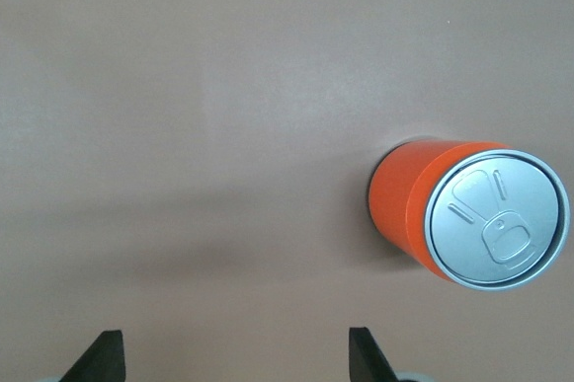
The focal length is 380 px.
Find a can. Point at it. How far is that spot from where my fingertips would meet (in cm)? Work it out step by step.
Where the fingertips would meet: pixel (237, 334), depth ≈ 16.4 cm
Can: pixel (478, 208), depth ≈ 43.3 cm
Forward = object depth − fingertip depth = 43.3 − 16.4 = 26.9 cm
Right of the fingertips ≈ 25.7 cm
Down from the fingertips ≈ -4.4 cm
Distance = √(forward² + right² + down²) = √(26.9² + 25.7² + (-4.4)²) = 37.5 cm
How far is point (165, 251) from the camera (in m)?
0.65
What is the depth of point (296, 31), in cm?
59.2
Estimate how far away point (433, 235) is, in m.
0.44
